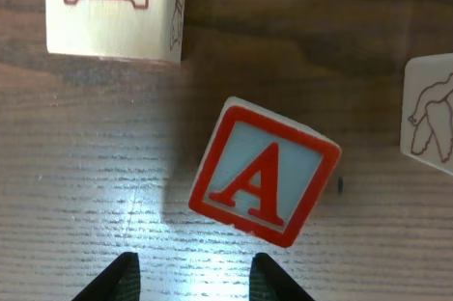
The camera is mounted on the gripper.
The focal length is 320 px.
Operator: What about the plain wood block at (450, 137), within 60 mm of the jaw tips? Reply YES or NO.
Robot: NO
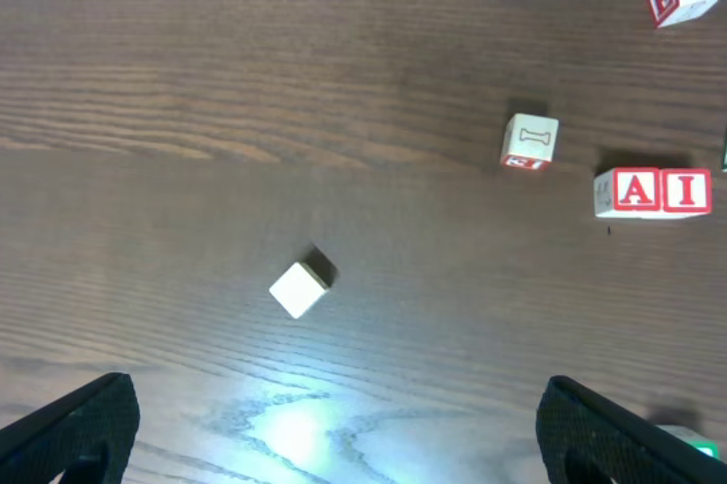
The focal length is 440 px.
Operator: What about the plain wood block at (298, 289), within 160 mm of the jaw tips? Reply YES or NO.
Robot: NO
